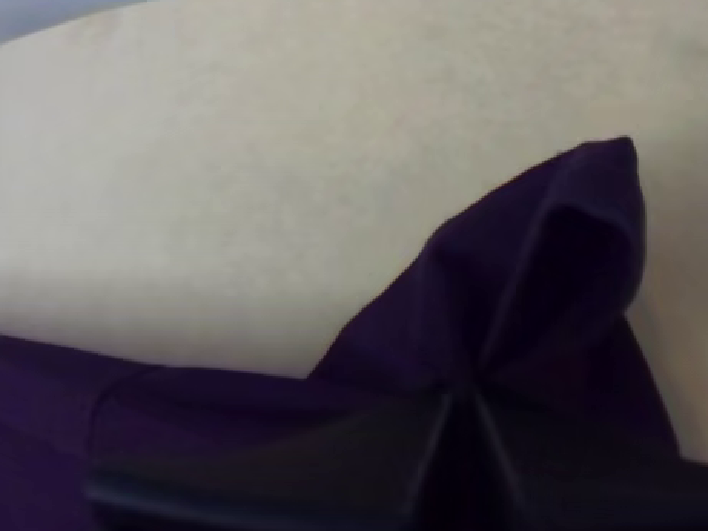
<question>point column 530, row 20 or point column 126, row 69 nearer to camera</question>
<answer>Should be point column 530, row 20.</answer>
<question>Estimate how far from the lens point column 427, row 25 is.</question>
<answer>Its depth is about 193 mm.</answer>
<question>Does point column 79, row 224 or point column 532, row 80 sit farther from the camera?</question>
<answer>Point column 79, row 224, it's more distant.</answer>
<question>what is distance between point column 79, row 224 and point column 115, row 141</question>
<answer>Just about 40 mm.</answer>
